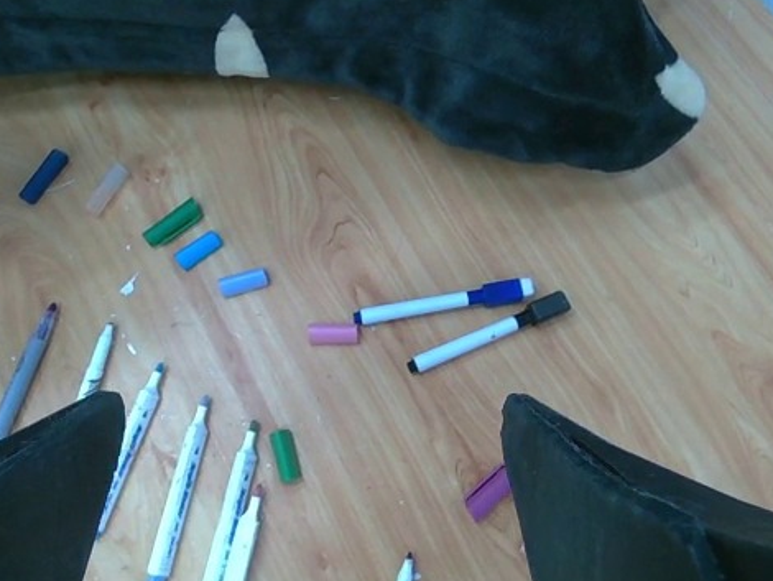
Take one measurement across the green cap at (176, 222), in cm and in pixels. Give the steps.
True size: about 4.2 cm
Edge pixels: (148, 243), (200, 205)
Apparent size = sqrt((200 - 148)^2 + (243 - 205)^2) = 64 px
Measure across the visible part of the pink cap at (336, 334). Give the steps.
True size: about 3.1 cm
Edge pixels: (308, 334), (359, 334)
Apparent size = 359 - 308 = 51 px
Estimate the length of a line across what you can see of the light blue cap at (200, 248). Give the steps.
True size: about 3.2 cm
Edge pixels: (178, 264), (219, 236)
Apparent size = sqrt((219 - 178)^2 + (264 - 236)^2) = 50 px
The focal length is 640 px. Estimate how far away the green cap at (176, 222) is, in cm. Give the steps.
Distance from the camera = focal length * true size / apparent size = 640 * 4.2 / 64 = 42.0 cm
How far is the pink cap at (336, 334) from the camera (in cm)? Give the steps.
Distance from the camera = focal length * true size / apparent size = 640 * 3.1 / 51 = 38.9 cm
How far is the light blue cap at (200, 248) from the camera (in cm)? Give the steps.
Distance from the camera = focal length * true size / apparent size = 640 * 3.2 / 50 = 41.0 cm
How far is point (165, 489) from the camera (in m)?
0.385
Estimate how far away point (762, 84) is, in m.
0.428
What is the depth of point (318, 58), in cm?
38.1
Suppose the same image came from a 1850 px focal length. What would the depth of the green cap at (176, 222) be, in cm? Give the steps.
Distance from the camera = focal length * true size / apparent size = 1850 * 4.2 / 64 = 121.4 cm
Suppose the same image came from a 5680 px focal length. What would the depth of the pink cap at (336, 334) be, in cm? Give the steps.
Distance from the camera = focal length * true size / apparent size = 5680 * 3.1 / 51 = 345.3 cm
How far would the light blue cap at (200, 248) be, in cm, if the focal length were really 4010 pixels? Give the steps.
Distance from the camera = focal length * true size / apparent size = 4010 * 3.2 / 50 = 256.6 cm
